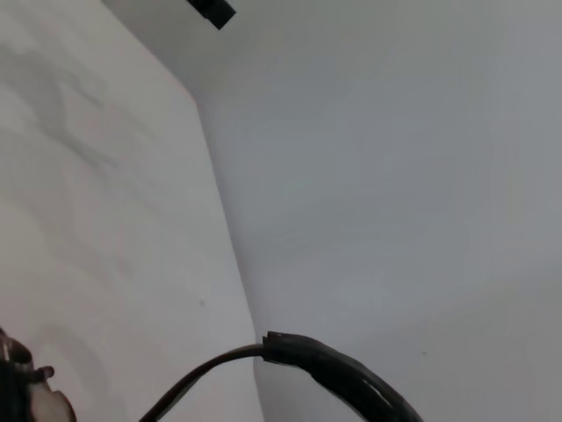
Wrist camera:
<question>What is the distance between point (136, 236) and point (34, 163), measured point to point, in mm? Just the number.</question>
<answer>101</answer>
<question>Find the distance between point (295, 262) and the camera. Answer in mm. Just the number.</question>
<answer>579</answer>
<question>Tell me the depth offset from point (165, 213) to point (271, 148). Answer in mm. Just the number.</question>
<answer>159</answer>
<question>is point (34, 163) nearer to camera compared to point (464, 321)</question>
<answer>Yes.</answer>
